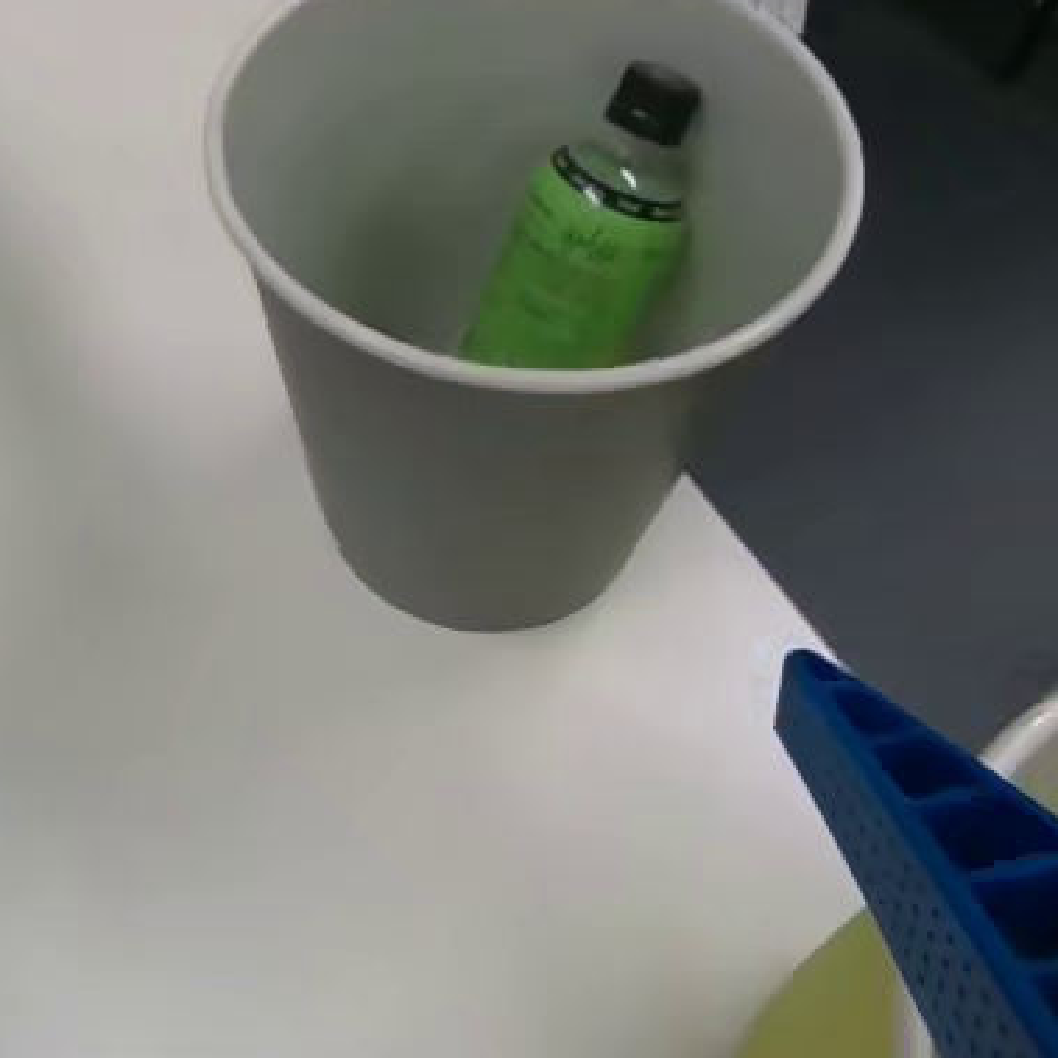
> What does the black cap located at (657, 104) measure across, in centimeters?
2.8
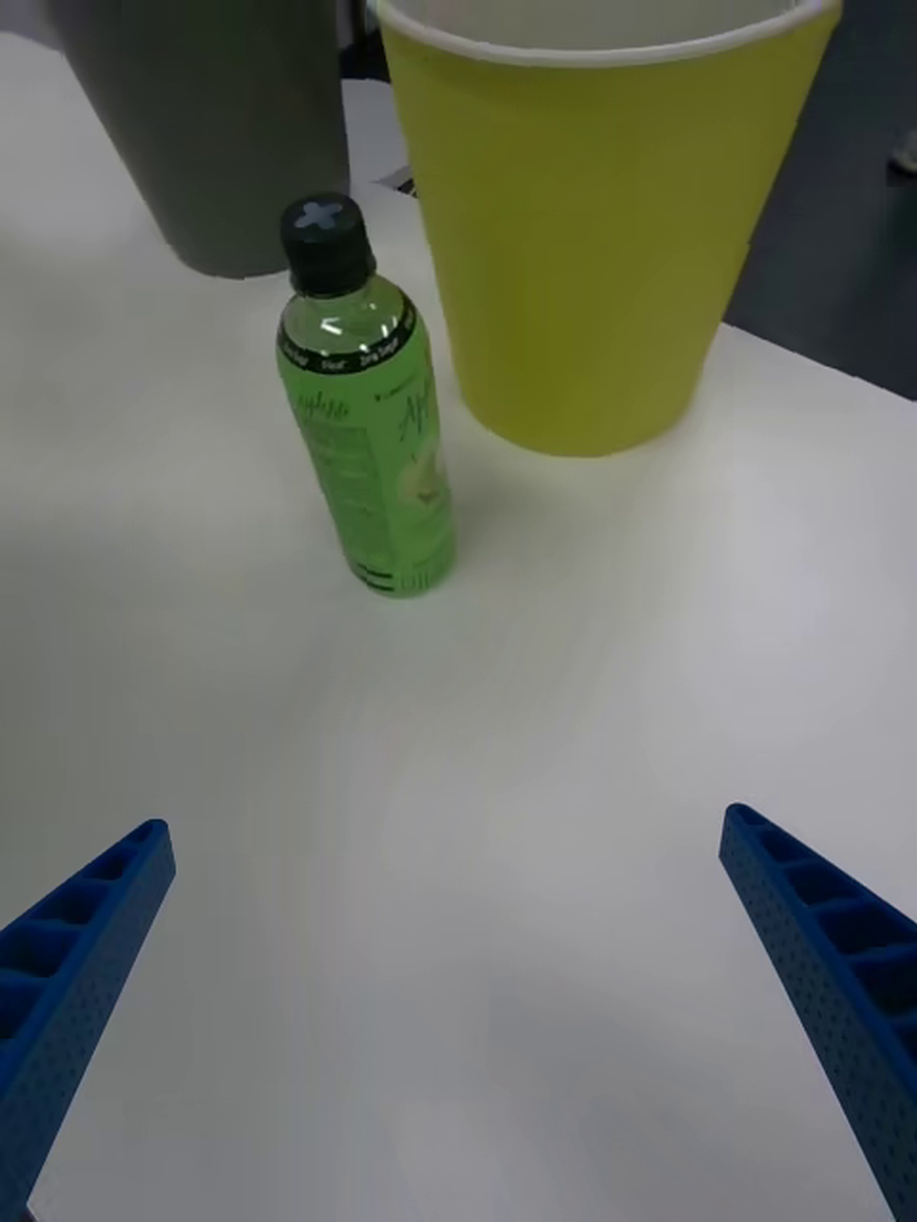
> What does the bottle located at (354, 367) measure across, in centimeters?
5.9
